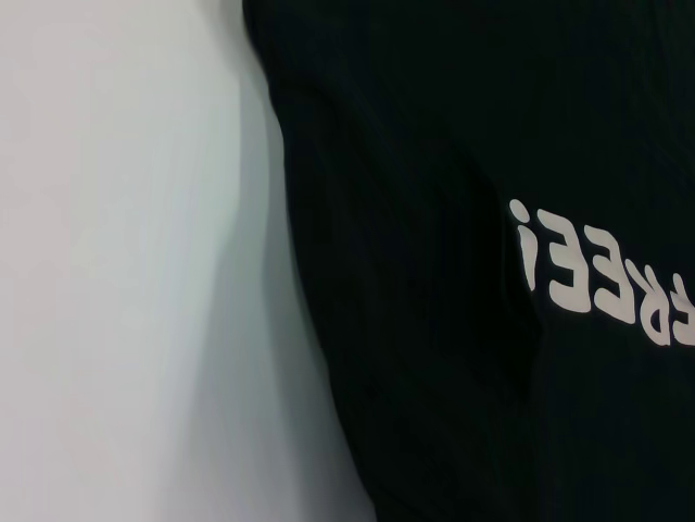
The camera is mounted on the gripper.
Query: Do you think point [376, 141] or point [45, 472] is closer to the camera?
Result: point [45, 472]
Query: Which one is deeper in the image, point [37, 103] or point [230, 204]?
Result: point [230, 204]
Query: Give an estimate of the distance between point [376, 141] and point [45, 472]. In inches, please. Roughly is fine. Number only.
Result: 6
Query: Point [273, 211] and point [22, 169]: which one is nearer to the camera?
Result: point [22, 169]
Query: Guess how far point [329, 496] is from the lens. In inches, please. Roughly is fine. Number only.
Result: 8
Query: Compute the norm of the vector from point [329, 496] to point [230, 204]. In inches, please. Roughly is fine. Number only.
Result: 4
